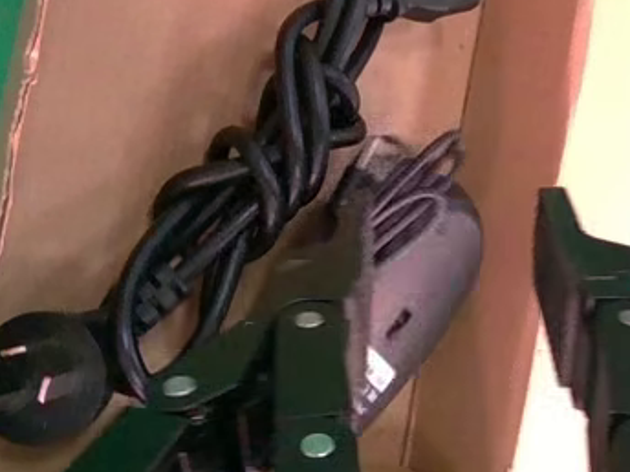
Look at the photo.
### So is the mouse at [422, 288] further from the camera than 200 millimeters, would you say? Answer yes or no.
Yes

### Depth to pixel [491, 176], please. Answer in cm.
31.9 centimeters

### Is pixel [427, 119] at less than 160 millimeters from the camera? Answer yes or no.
No

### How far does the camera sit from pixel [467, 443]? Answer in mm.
304 millimeters

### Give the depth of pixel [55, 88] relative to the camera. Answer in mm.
246 millimeters

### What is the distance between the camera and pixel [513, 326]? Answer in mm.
300 millimeters

